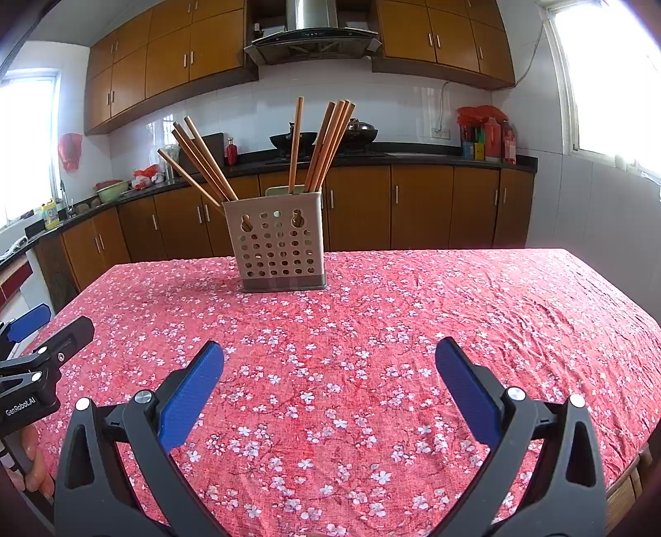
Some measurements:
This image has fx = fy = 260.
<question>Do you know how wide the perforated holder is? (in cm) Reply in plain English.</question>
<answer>I'd say 12.9 centimeters.</answer>
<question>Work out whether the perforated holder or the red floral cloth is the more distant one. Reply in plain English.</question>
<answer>The perforated holder is further.</answer>
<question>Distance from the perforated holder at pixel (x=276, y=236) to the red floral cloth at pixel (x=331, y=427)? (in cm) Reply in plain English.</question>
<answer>Around 24.7 centimeters, point to point.</answer>
